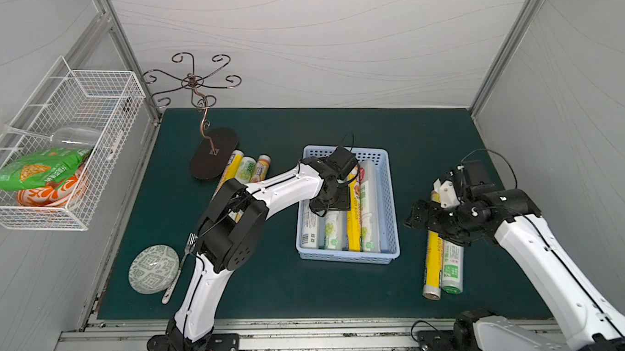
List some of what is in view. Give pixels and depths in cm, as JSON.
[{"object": "orange snack package", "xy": [50, 193], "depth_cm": 63.3}, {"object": "brown metal hook stand", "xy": [209, 161], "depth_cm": 107.6}, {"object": "green snack bag", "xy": [48, 166], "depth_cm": 55.5}]
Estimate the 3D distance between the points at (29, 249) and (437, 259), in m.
0.92
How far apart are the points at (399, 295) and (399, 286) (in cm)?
2.2
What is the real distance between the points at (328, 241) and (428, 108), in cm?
64.8
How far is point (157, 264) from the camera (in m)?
0.86
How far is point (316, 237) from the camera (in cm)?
88.6
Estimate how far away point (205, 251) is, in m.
0.57
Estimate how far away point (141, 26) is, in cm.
98.8
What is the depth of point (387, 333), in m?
0.79
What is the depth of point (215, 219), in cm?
55.7
